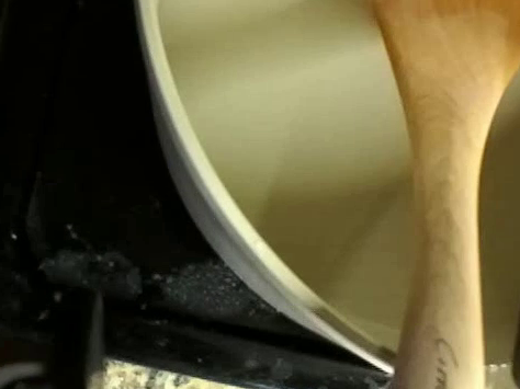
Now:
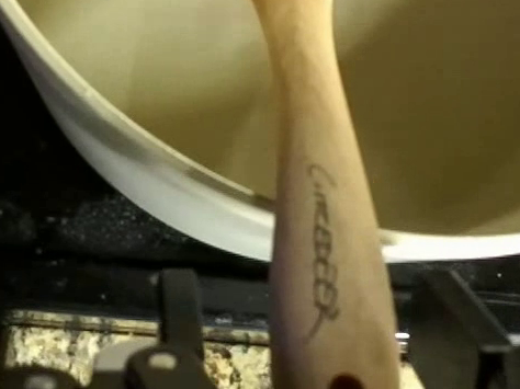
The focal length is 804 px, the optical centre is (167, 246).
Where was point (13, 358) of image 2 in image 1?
[95, 385]
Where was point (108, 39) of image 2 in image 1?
[236, 119]
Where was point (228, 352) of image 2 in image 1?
out of view
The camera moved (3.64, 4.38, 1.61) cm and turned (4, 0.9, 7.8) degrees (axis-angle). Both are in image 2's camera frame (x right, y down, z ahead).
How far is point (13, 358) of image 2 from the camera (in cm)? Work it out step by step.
Match in image 1: (95, 385)
Lens distortion: small
Corrected for the turn = (95, 385) rotated by (-4, -0.9, -7.8) degrees = (105, 453)
Parallax in y = 453 - 358 = 95 px
Pixels from centre = 453 - 246 = 207 px
Depth = (focal length * move down - pixels from centre * move ahead) / parallax = (804 * 4.38 - 207 * 1.61) / 95 = (3521.52 - 333.27) / 95 = 3188.25 / 95 = 33.6 cm
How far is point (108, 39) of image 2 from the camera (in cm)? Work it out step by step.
Match in image 1: (236, 119)
Lens distortion: small
Corrected for the turn = (236, 119) rotated by (-4, -0.9, -7.8) degrees = (209, 169)
Parallax in y = 169 - 39 = 130 px
Pixels from centre = 169 - 246 = -77 px
Depth = (focal length * move down - pixels from centre * move ahead) / parallax = (804 * 4.38 - (-77) * 1.61) / 130 = (3521.52 - (-123.97)) / 130 = 3645.49 / 130 = 28.0 cm
